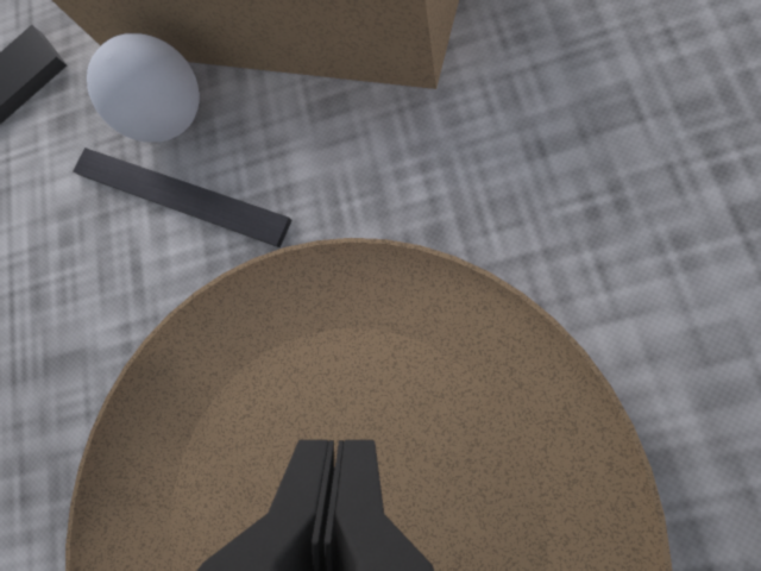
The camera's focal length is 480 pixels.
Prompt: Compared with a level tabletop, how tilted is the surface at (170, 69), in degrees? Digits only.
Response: 62

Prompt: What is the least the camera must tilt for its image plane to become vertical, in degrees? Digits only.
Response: 73

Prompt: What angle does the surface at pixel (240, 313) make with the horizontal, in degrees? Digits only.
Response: 23

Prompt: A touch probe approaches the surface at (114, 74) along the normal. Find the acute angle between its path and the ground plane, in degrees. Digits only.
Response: 69

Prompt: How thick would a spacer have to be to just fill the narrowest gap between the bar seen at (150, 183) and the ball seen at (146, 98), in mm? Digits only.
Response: 12

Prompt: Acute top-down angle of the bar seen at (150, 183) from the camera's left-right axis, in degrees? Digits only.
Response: 22

